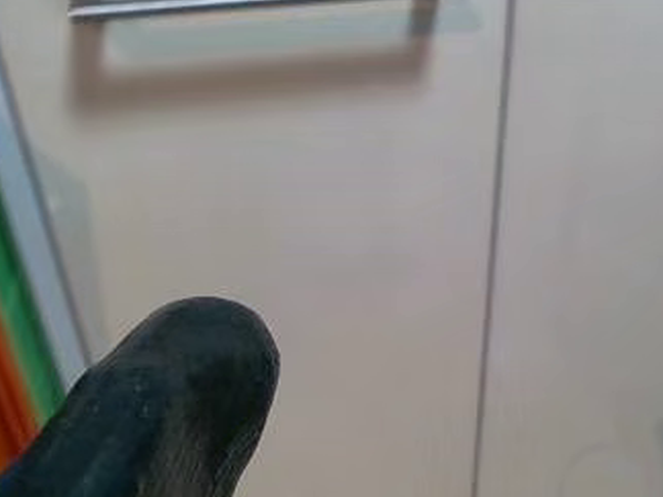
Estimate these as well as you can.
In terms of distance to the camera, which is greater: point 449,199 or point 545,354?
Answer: Point 545,354
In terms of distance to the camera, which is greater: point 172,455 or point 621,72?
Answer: Point 621,72
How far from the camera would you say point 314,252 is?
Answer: Approximately 56.5 centimetres
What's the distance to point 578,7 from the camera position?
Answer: Approximately 49.8 centimetres
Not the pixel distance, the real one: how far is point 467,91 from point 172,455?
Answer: Approximately 46.7 centimetres
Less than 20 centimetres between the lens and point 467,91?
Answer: Nope
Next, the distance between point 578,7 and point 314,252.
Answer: Approximately 23.0 centimetres
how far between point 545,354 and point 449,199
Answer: Approximately 18.3 centimetres
